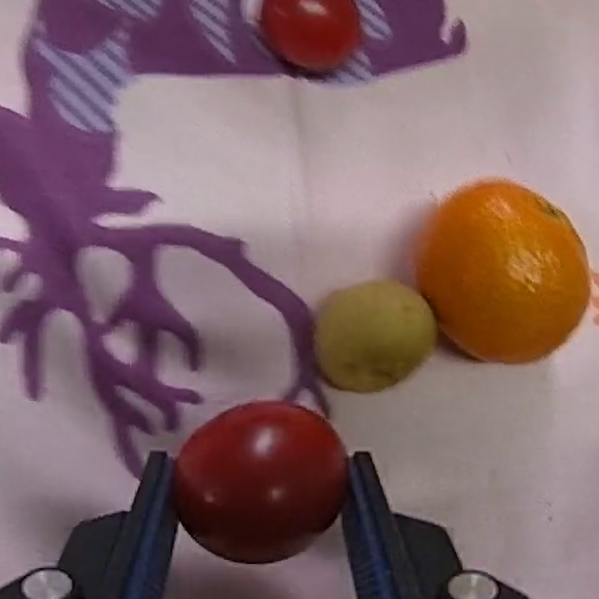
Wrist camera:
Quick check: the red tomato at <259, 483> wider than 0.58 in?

Yes.

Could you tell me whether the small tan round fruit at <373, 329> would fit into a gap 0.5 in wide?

No.

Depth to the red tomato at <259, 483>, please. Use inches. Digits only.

4.1

